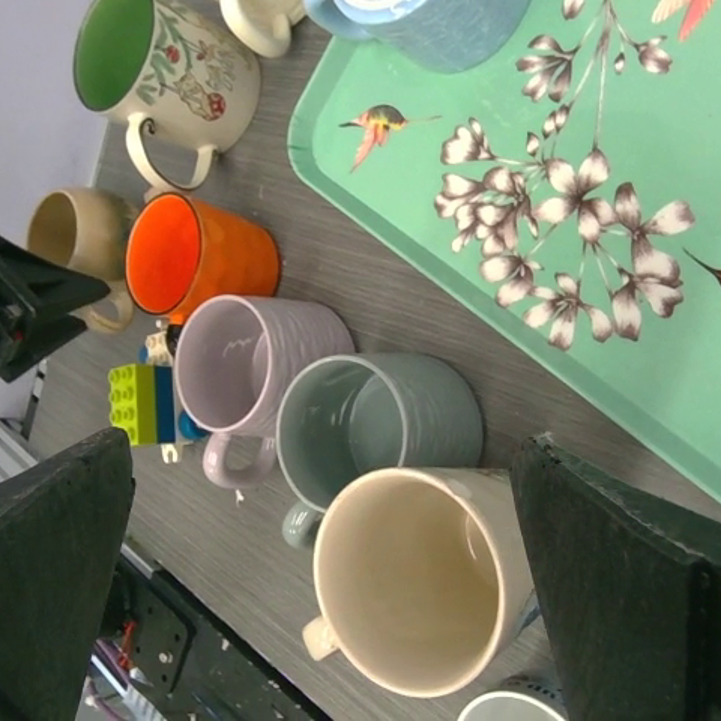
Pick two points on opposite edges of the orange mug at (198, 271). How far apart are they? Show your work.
Real size ≈ 8.6 cm
Edge pixels: (179, 323), (222, 211)
Size in the image = √((222 - 179)² + (323 - 211)²) = 120 px
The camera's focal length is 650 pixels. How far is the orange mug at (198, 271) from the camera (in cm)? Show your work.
Distance from the camera = focal length · real size / size in the image = 650 · 8.6 / 120 = 46.6 cm
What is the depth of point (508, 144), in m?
0.396
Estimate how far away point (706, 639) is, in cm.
7.2
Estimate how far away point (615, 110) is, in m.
0.358
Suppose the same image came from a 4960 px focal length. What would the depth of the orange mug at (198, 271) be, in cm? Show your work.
Distance from the camera = focal length · real size / size in the image = 4960 · 8.6 / 120 = 355.5 cm
